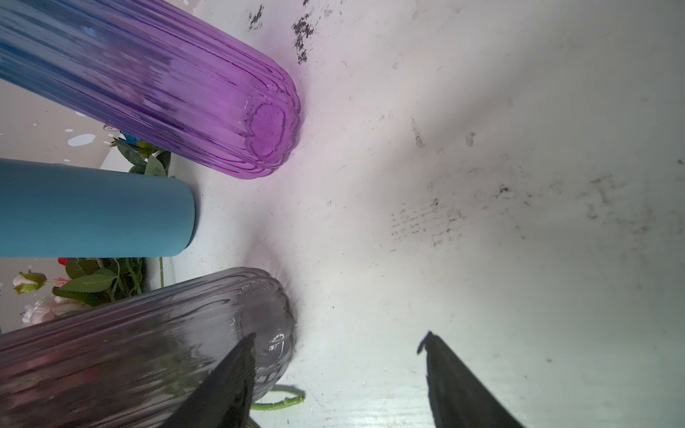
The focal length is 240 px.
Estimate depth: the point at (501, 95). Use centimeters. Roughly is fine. roughly 14 cm
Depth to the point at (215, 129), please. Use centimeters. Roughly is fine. roughly 17 cm
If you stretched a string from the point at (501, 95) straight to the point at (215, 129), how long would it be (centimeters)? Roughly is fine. roughly 18 cm
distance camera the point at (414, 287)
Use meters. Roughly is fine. roughly 0.16 m
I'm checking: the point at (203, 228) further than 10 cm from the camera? yes
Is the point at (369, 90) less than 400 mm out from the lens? yes
